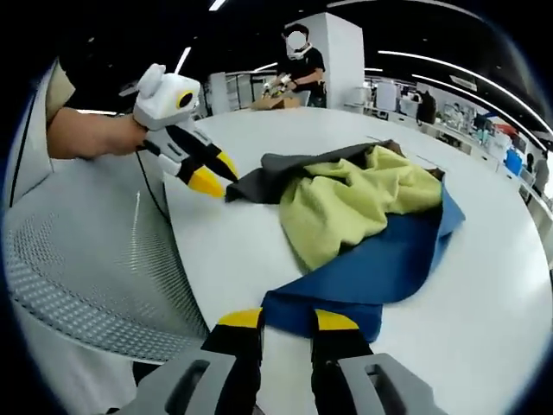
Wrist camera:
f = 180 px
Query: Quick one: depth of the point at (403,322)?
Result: Approx. 102 millimetres
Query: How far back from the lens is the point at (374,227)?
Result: Approx. 162 millimetres
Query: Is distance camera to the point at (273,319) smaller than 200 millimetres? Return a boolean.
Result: True
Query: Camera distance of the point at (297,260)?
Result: Approx. 158 millimetres
